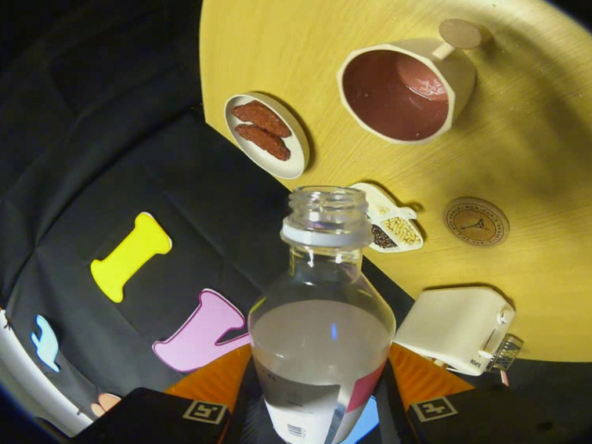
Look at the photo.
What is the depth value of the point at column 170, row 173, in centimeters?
I'd say 77.8cm.

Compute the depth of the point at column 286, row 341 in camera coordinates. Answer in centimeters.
Looks like 8.0cm.

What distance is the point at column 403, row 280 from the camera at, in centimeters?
About 60.2cm from the camera.

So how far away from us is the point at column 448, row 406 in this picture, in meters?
Around 0.050m.

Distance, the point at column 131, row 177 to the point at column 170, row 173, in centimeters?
Roughly 16.3cm.

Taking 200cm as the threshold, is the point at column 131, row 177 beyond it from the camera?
no

